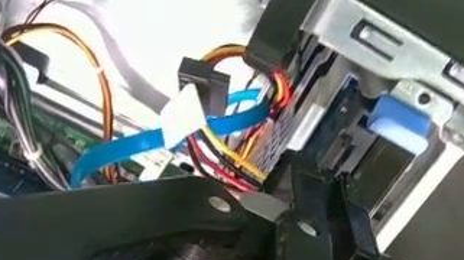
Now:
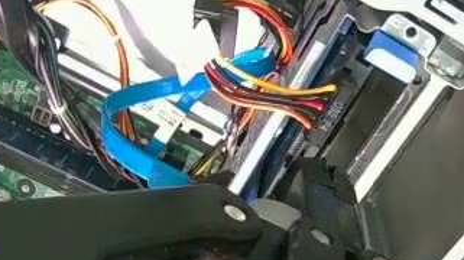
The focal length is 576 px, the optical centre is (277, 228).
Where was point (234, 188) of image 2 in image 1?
hidden
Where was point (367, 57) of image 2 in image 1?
[371, 125]
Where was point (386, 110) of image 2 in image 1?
[393, 180]
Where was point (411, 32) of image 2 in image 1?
[424, 99]
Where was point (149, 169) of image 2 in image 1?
hidden
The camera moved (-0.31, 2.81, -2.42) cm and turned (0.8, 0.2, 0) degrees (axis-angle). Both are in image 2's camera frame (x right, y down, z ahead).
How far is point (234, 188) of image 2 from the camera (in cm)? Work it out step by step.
In image 1: hidden, so can't triangulate
Estimated depth ≈ 22.0 cm
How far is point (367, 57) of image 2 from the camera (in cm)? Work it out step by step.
In image 1: (371, 125)
Lens distortion: small
Without the rotation = (371, 125) rotated by (-0.8, -0.2, 0) degrees = (369, 133)
Parallax in y = 133 − 57 = 76 px
Pixels from centre = 133 − 228 = -95 px
Depth = (focal length × move down − pixels from centre × move ahead) ÷ parallax = (576 × 2.81 − (-95) × (-2.42)) ÷ 76 = (1618.56 − 229.9) ÷ 76 = 1388.66 ÷ 76 = 18.3 cm
